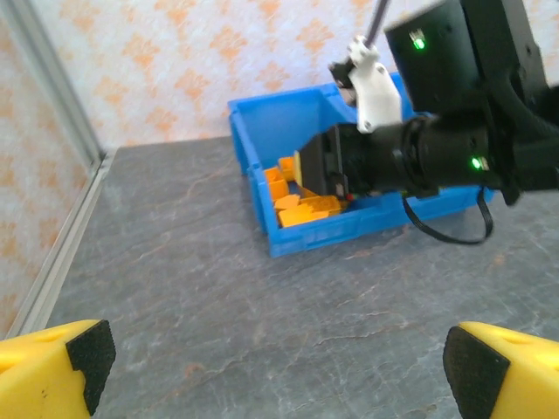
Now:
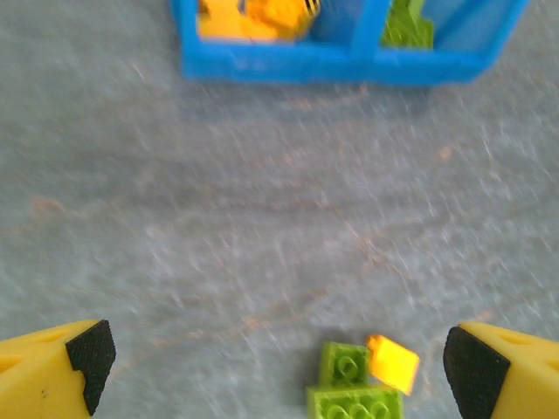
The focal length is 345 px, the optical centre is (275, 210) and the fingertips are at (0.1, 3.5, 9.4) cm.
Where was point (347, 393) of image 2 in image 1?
out of view
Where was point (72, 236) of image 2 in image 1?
[214, 390]
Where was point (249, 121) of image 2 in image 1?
[325, 275]
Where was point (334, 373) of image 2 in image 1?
out of view
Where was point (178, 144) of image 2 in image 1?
[277, 304]
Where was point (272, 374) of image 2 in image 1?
out of view
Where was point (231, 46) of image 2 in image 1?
[301, 228]
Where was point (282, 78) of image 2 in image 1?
[341, 239]
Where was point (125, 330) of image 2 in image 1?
out of view
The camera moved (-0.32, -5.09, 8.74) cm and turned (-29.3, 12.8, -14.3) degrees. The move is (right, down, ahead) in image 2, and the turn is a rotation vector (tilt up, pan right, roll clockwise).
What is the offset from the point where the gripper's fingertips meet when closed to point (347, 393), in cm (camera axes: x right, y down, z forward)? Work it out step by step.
Same point in image 1: out of view, so can't triangulate
Depth ≈ 23.5 cm
Right of the camera ≈ 5.0 cm
Down from the camera ≈ 12.7 cm
From the fingertips = (right, down, depth) - fingertips = (5.0, 12.7, 23.5) - (0.1, 3.5, 9.4) = (4.9, 9.2, 14.1) cm
Is that point where the fingertips would close? no
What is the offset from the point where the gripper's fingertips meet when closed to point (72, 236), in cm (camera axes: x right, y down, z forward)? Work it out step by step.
Same point in image 1: (214, 390)
Lens distortion: small
Corrected for the turn = (214, 390) rotated by (29.3, -12.8, 14.3) degrees = (120, 177)
Shift in y = 177 - 236 = -59 px
Pixels from centre = 177 - 210 = -33 px
Depth = (focal length * move down - pixels from centre * move ahead) / shift = (345 * (-5.09) - (-33) * 8.74) / (-59) = (-1756.05 - (-288.42)) / (-59) = -1467.63 / (-59) = 24.9 cm
Right of the camera ≈ -14.8 cm
Down from the camera ≈ 1.9 cm
From the fingertips = (right, down, depth) - fingertips = (-14.8, 1.9, 24.9) - (0.1, 3.5, 9.4) = (-14.9, -1.6, 15.5) cm
Is that point where the fingertips would close? no
